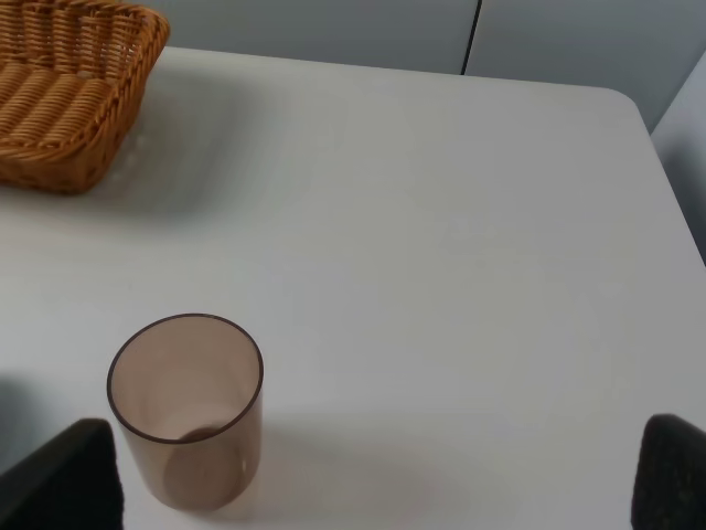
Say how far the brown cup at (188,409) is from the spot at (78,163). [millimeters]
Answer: 198 mm.
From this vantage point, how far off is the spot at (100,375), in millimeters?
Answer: 410 mm.
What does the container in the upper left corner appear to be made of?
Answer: Woven wicker or a similar material
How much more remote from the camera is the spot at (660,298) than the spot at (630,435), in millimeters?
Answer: 78 mm.
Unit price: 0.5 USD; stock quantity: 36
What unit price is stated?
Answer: The stated unit price is 0.5 USD.
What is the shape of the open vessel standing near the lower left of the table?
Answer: The vessel is roughly cylindrical with a round opening.
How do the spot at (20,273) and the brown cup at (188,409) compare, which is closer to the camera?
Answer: The brown cup at (188,409).
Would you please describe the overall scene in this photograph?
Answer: The photograph shows a white tabletop with a translucent brownish cup standing on it and a brown woven basket partly visible at the upper left. Dark gripper fingers appear at the lower left and lower right edges. Plain grey panels are visible behind the table.
